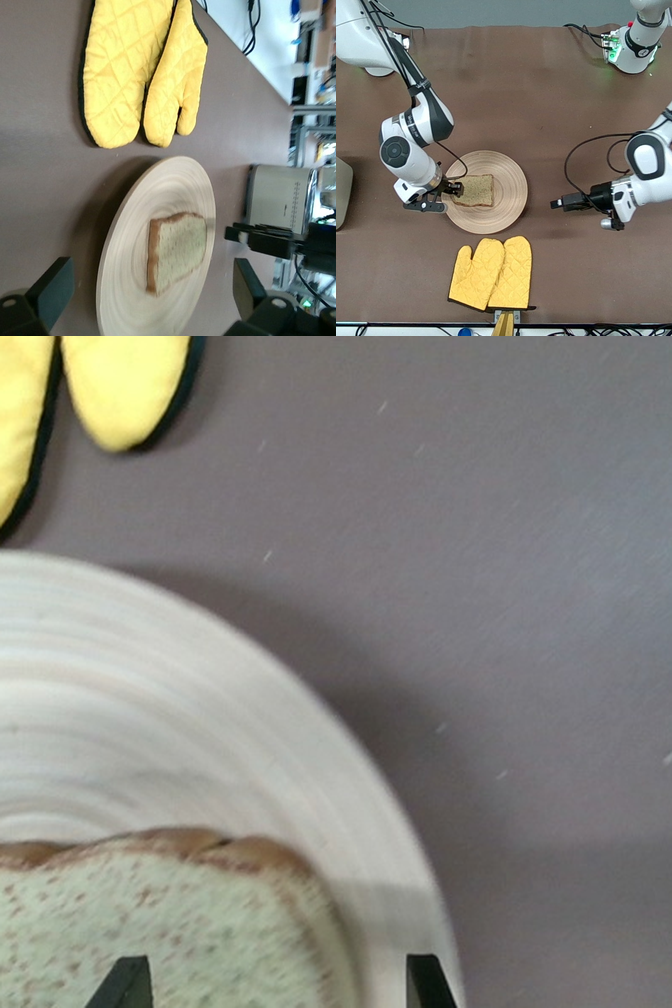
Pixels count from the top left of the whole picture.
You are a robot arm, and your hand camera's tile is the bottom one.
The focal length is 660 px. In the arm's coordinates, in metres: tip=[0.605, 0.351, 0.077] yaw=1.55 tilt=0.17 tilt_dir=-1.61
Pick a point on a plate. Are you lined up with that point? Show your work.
Plate: at (114, 711)
Going straight down, the gripper lands at: (299, 939)
Error right in the picture ≈ -0.060 m
Error up in the picture ≈ 0.066 m
Picture right, in the arm's axes = (cos(yaw), sin(yaw)) = (cos(1.55), sin(1.55)) = (0.021, 1.000)
Picture up, in the arm's axes = (-sin(yaw), cos(yaw)) = (-1.000, 0.021)
Move = error right · picture right + error up · picture up = -0.060 · (0.021, 1.000) + 0.066 · (-1.000, 0.021) = (-0.067, -0.059) m
Target = tip + move = (0.605, 0.351) + (-0.067, -0.059) = (0.538, 0.292) m
Distance to move = √((-0.067)² + (-0.059)²) = 0.089 m
Lined up (within 0.02 m)? 0.089 ≥ 0.02, so no
